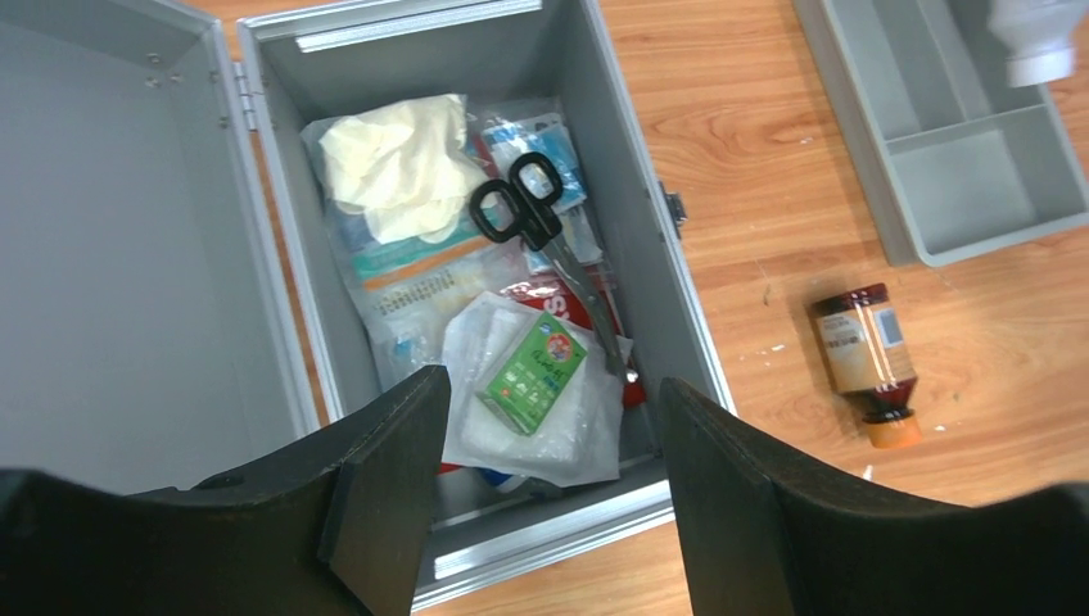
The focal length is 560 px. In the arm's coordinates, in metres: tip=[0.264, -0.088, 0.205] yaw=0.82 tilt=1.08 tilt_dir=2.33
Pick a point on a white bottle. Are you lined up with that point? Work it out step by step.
White bottle: at (1034, 37)
Going straight down, the gripper lands at: (524, 403)
Gap right in the image: about 0.291 m
Gap up in the image: about 0.218 m
Image right, in the arm's axes = (cos(yaw), sin(yaw)) = (cos(0.82), sin(0.82)) = (0.682, 0.731)
Image up, in the arm's axes = (-sin(yaw), cos(yaw)) = (-0.731, 0.682)
Move = gap right * image right + gap up * image up = 0.291 * (0.682, 0.731) + 0.218 * (-0.731, 0.682) = (0.039, 0.361) m
Target = tip + move = (0.264, -0.088) + (0.039, 0.361) = (0.303, 0.273) m
Distance to move = sqrt(0.039^2 + 0.361^2) = 0.363 m
Lined up (within 0.02 m)? 0.363 >= 0.02, so no
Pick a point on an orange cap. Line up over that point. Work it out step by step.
Orange cap: at (894, 435)
Going straight down, the gripper lands at: (524, 403)
Gap right in the image: about 0.226 m
Gap up in the image: about -0.012 m
Image right, in the arm's axes = (cos(yaw), sin(yaw)) = (cos(0.82), sin(0.82)) = (0.682, 0.731)
Image up, in the arm's axes = (-sin(yaw), cos(yaw)) = (-0.731, 0.682)
Move = gap right * image right + gap up * image up = 0.226 * (0.682, 0.731) + (-0.012) * (-0.731, 0.682) = (0.163, 0.157) m
Target = tip + move = (0.264, -0.088) + (0.163, 0.157) = (0.427, 0.069) m
Distance to move = sqrt(0.163^2 + 0.157^2) = 0.226 m
Lined up before the move (within 0.02 m)? 0.226 >= 0.02, so no
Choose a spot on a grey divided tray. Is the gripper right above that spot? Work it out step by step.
Grey divided tray: at (962, 153)
Going straight down, the gripper lands at: (524, 403)
Gap right in the image: about 0.323 m
Gap up in the image: about 0.195 m
Image right, in the arm's axes = (cos(yaw), sin(yaw)) = (cos(0.82), sin(0.82)) = (0.682, 0.731)
Image up, in the arm's axes = (-sin(yaw), cos(yaw)) = (-0.731, 0.682)
Move = gap right * image right + gap up * image up = 0.323 * (0.682, 0.731) + 0.195 * (-0.731, 0.682) = (0.078, 0.369) m
Target = tip + move = (0.264, -0.088) + (0.078, 0.369) = (0.342, 0.281) m
Distance to move = sqrt(0.078^2 + 0.369^2) = 0.377 m
Lined up (within 0.02 m)? 0.377 >= 0.02, so no
